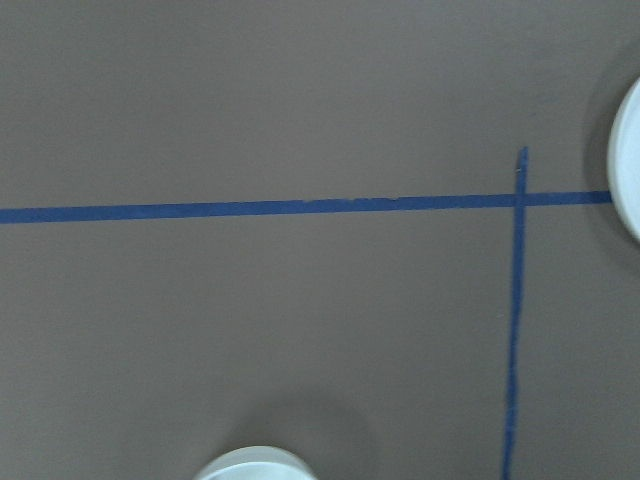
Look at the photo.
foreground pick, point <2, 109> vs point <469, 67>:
point <2, 109>
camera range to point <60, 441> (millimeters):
318
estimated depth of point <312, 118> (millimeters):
328
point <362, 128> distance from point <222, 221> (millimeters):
120
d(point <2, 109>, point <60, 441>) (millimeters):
224
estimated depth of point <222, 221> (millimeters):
325
